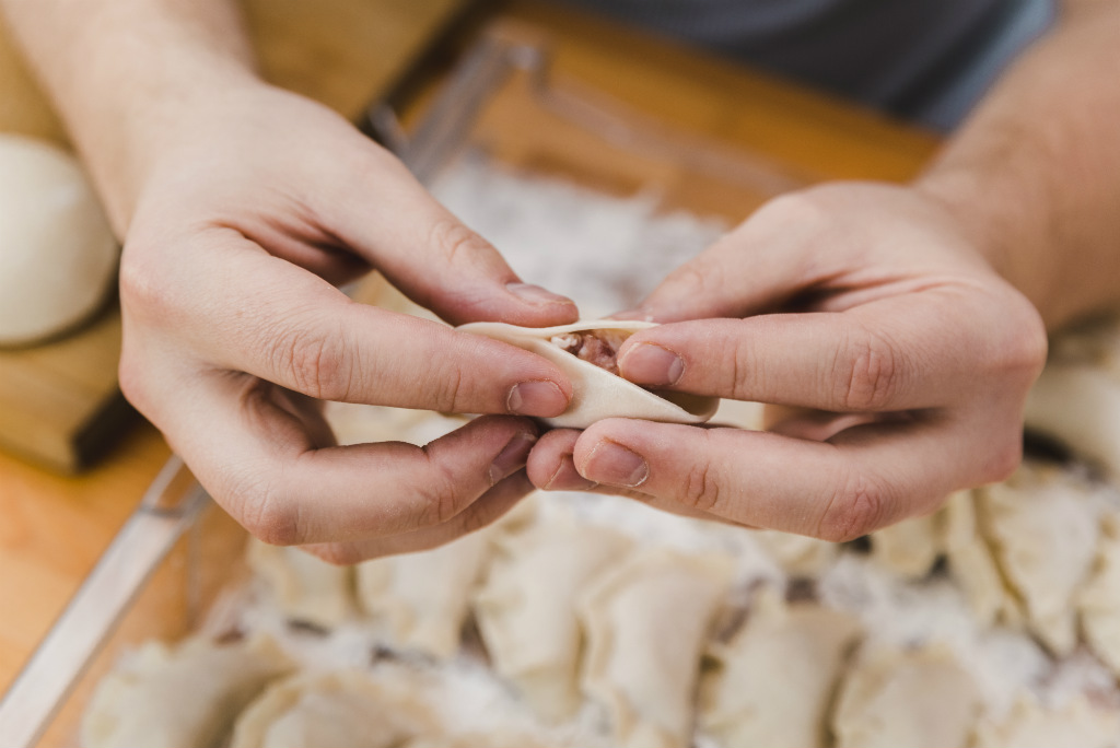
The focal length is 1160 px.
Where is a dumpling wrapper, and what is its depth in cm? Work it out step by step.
Location: (598, 380)
Endpoints: (462, 326), (701, 422)
Apparent size = √((701 - 462)² + (422 - 326)²) = 258 px
Physical size ≈ 5.6 cm
Distance = focal length × physical size / apparent size = 1160 × 5.6 / 258 = 25.2 cm
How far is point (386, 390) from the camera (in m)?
0.231
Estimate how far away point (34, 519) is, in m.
0.341
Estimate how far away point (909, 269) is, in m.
0.269
